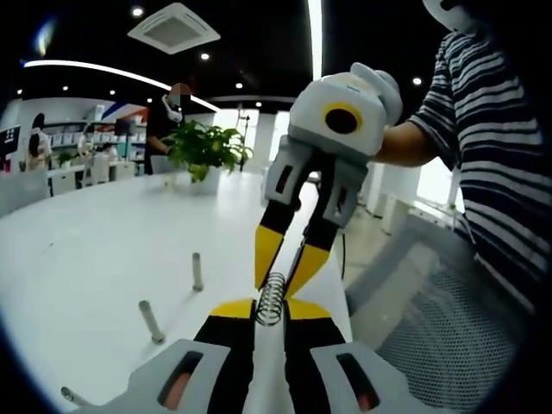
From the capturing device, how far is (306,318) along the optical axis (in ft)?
0.261

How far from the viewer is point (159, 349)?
0.394ft

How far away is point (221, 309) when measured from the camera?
0.086 metres

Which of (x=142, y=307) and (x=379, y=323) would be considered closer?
(x=142, y=307)

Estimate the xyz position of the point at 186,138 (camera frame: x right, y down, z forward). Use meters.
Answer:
(-0.355, -0.314, 0.649)

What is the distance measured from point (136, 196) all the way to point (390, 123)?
32.15 inches

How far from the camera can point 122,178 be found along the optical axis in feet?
6.993

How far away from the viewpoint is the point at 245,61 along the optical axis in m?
2.653

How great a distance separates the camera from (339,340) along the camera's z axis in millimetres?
59

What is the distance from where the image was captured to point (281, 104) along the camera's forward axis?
4.385 meters

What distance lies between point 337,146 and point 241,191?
0.842m

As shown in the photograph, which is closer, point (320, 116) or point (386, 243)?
point (320, 116)

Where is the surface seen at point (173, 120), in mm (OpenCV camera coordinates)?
(-705, -672, 1041)

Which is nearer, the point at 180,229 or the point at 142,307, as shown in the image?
the point at 142,307

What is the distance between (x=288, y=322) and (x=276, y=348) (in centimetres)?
12.2

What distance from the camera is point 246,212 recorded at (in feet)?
1.977

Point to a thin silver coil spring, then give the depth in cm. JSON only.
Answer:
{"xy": [272, 294], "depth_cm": 11.7}

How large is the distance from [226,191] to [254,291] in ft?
2.324
